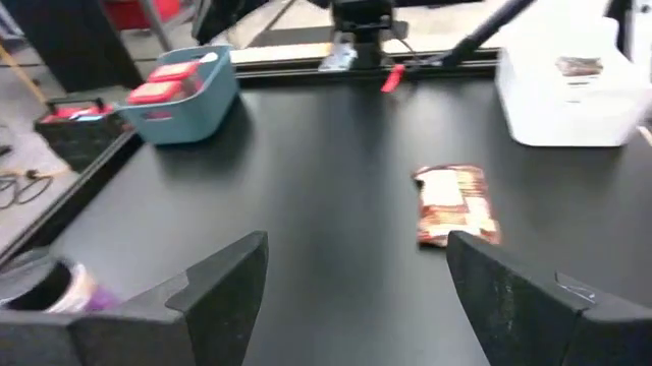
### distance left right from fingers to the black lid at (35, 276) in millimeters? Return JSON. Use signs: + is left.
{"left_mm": 207}

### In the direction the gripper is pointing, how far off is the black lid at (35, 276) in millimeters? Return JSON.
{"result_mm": 88}

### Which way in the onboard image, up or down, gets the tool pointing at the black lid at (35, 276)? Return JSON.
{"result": "down"}

